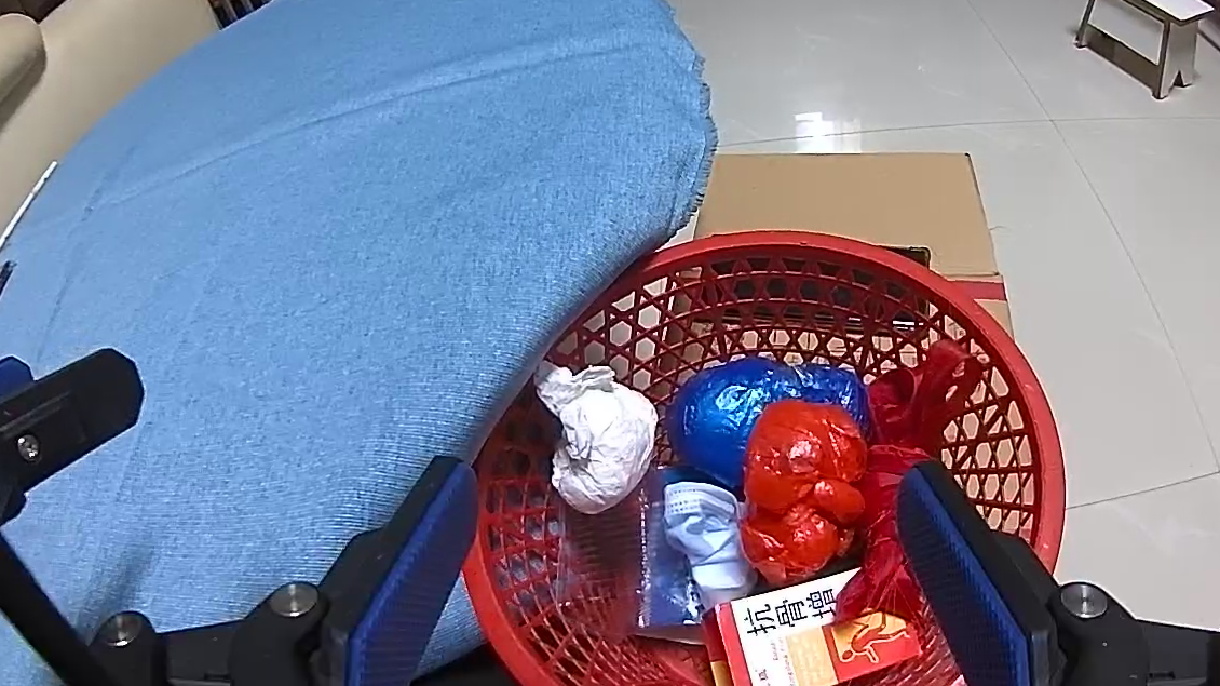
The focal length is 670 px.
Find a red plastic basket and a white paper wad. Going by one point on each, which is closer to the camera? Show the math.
Red plastic basket: pixel (1015, 385), depth ≈ 24.3 cm
White paper wad: pixel (599, 441), depth ≈ 27.3 cm
Comparison: 24.3 < 27.3
Closer to the camera: red plastic basket
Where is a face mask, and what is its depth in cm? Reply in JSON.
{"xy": [709, 533], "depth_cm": 27.4}
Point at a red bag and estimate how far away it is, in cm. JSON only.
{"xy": [801, 482], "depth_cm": 25.0}
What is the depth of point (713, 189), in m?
0.538
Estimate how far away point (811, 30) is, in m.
1.583
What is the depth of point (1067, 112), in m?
1.210
